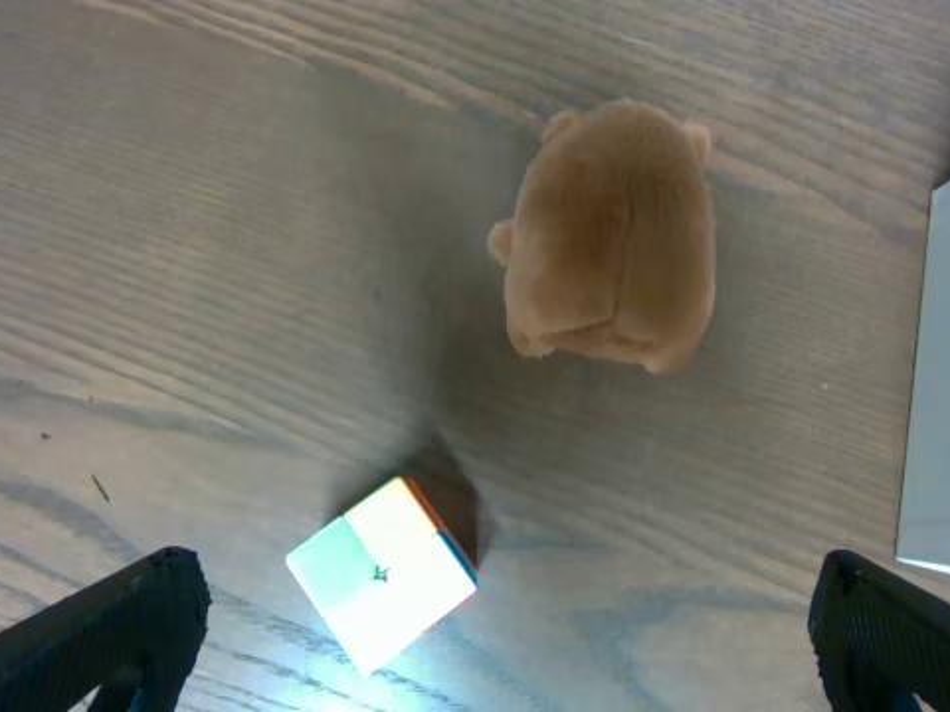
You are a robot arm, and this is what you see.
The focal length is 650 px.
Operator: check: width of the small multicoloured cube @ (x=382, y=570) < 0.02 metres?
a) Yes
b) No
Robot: b) No
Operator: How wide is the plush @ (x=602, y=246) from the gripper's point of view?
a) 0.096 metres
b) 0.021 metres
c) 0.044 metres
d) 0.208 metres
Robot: a) 0.096 metres
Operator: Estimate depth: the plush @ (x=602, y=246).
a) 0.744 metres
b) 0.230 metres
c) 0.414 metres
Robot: b) 0.230 metres
